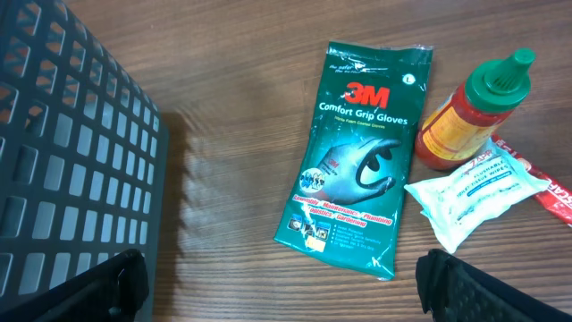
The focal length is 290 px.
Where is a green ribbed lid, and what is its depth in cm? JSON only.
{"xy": [497, 86], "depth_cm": 21.2}
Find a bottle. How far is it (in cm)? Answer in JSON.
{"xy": [458, 129], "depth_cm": 26.0}
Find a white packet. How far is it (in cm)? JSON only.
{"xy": [466, 198], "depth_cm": 30.4}
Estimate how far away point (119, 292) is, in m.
0.081
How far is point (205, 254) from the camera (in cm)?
37.2
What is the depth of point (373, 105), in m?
0.375
